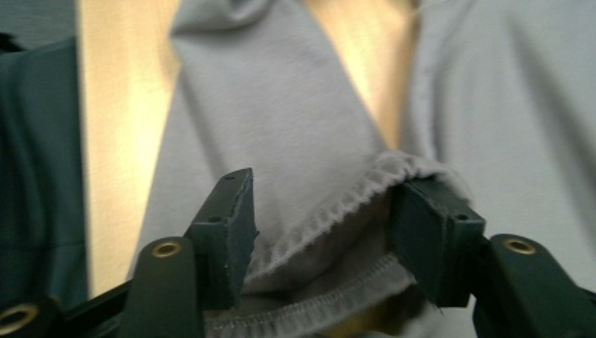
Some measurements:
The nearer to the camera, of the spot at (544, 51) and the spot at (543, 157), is the spot at (543, 157).
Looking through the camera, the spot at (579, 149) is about 191 millimeters away.
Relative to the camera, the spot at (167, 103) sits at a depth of 163 millimeters.
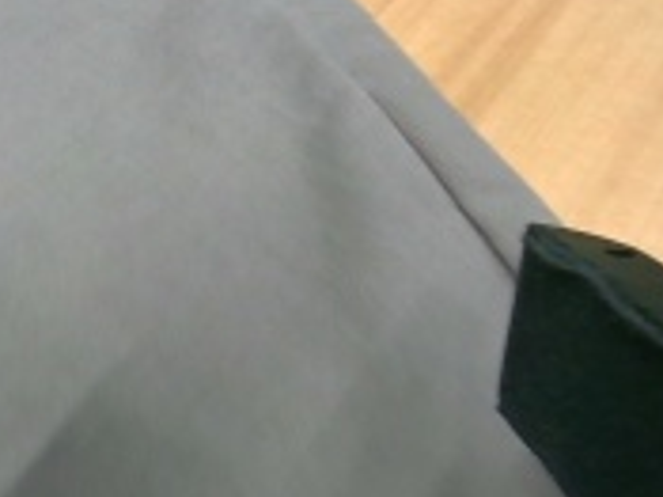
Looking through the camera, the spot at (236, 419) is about 128 millimeters away.
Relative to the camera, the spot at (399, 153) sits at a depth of 158 millimeters.
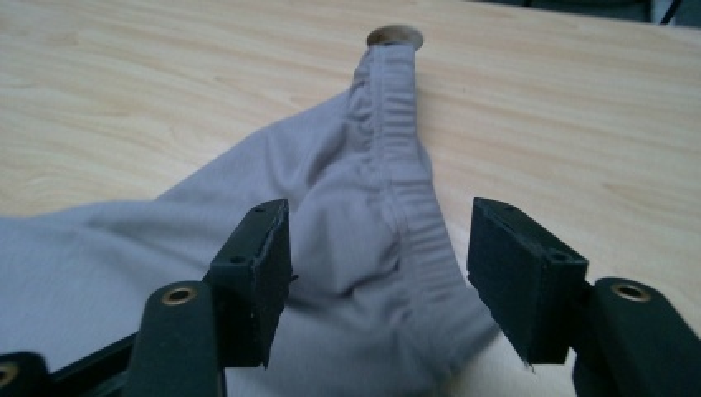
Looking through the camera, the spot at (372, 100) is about 230 millimeters away.
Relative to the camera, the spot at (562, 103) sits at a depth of 253 millimeters.
